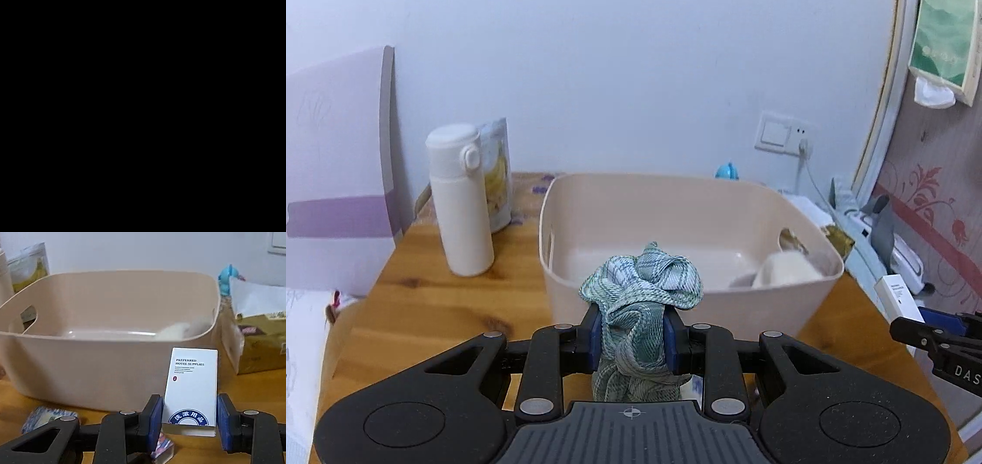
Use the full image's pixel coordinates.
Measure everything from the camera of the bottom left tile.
Prompt: Is the upright white box at x=192, y=389 less than 8 cm out from the lens? Format: JSON
Response: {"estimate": false}

Prompt: The point at x=160, y=294 and the point at x=63, y=429: which one is nearer to the camera? Format: JSON
Response: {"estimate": "point at x=63, y=429"}

Prompt: The point at x=42, y=439 is it farther from camera than the point at x=256, y=238? Format: JSON
Response: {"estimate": false}

Prompt: Depth estimate for the point at x=175, y=266, please. Use cm. Format: JSON
Response: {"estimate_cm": 67.6}

Prompt: How far away does the point at x=75, y=383 sit from the point where this was shot (cm)? Format: JSON
Response: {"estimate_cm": 30.7}

Prompt: how far away is the point at x=137, y=312 from the camera in this shot
Use cm. Format: JSON
Response: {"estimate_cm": 45.8}

Prompt: What is the Euclidean distance between the upright white box at x=192, y=389 and the point at x=42, y=439 (cm)? Format: JSON
Response: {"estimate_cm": 8.1}

